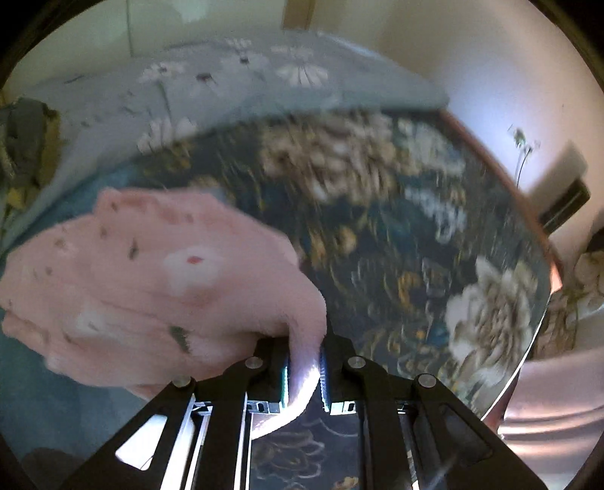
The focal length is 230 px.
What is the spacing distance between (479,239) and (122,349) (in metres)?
0.510

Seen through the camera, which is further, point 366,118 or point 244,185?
point 366,118

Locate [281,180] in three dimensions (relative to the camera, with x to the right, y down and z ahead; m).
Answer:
(-0.027, -0.111, 0.314)

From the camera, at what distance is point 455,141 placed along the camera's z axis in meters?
0.482

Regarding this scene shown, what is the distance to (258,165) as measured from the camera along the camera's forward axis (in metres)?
0.323

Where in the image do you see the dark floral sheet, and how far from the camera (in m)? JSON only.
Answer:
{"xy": [396, 234], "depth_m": 0.300}

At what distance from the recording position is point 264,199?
295 millimetres

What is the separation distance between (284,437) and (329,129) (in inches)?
18.89

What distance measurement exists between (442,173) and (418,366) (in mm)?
377

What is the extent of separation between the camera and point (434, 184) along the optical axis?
0.366 metres

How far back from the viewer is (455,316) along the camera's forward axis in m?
0.255

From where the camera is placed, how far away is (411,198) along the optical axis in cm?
33.7

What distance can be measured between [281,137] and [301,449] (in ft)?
1.449

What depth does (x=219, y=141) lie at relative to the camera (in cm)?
34.1

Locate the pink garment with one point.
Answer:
[150, 286]

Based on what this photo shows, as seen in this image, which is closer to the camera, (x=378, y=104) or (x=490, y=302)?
(x=490, y=302)

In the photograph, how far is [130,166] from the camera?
0.305m

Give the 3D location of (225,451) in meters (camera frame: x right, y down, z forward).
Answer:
(-0.019, 0.048, 0.041)
